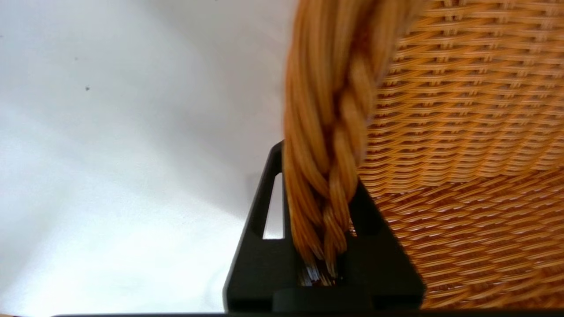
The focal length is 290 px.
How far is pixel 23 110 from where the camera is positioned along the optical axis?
128mm

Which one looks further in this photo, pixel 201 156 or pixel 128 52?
pixel 201 156

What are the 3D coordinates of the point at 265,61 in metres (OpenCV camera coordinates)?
(-0.010, -0.048, 0.134)

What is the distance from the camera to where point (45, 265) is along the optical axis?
19.6 centimetres

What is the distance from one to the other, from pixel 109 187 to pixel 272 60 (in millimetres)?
119

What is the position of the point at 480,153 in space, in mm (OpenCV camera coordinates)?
(113, -5, 163)

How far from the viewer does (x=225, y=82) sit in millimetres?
137

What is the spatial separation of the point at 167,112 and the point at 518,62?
17.0 cm

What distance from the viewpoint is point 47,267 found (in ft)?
0.647

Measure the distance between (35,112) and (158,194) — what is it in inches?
2.85

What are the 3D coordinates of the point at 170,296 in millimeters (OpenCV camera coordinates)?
(-103, 119, 252)

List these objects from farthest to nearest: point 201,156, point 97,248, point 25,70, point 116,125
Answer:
1. point 97,248
2. point 201,156
3. point 116,125
4. point 25,70

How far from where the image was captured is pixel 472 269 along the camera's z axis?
0.160 metres

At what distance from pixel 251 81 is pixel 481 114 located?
121mm

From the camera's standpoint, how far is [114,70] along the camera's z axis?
0.408ft

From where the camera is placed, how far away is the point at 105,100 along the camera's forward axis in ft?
0.433

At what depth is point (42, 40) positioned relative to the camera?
112 millimetres

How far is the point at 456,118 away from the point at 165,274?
0.235 meters

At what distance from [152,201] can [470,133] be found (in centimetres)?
19.1

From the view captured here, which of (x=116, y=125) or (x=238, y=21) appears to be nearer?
(x=238, y=21)

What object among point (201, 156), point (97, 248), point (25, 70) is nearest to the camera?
point (25, 70)

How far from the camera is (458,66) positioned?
131 mm
